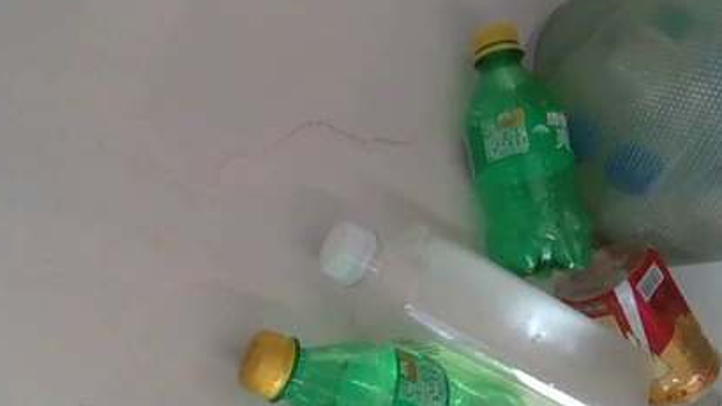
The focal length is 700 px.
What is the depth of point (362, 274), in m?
0.352
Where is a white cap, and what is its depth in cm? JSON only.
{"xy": [348, 248], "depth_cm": 35.0}
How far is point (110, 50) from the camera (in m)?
0.364
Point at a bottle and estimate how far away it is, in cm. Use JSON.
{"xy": [383, 405], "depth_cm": 31.6}
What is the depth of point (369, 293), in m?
0.352
